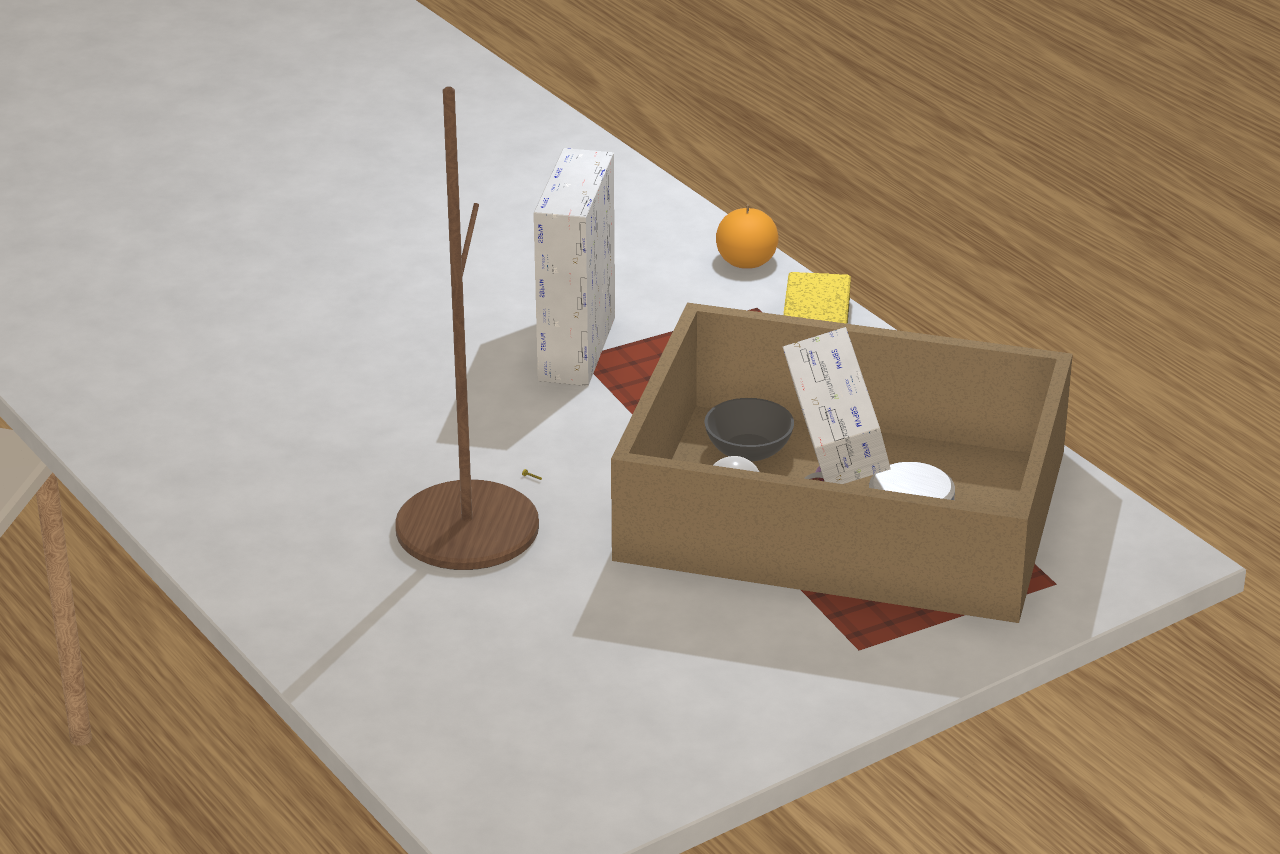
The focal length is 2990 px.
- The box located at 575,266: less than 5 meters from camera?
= Yes.
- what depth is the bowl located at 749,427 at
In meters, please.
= 3.09
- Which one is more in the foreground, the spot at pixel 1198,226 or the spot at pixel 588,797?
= spot at pixel 588,797
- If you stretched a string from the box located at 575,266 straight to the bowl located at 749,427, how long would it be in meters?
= 0.25
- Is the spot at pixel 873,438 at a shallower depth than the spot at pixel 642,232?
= Yes.
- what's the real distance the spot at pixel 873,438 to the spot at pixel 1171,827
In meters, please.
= 1.10
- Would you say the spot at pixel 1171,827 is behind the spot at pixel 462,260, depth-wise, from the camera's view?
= Yes.
